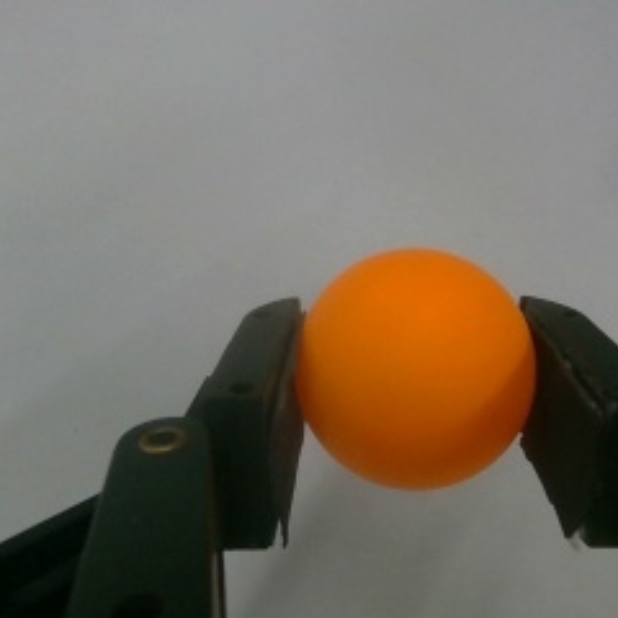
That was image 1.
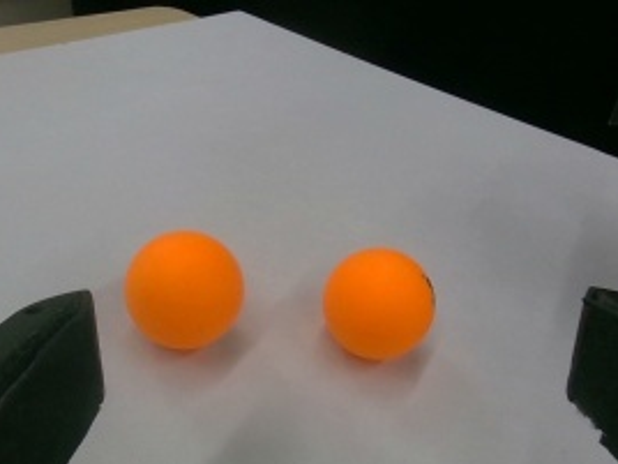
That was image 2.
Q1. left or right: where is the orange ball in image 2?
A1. Left.

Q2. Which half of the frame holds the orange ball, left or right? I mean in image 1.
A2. Right.

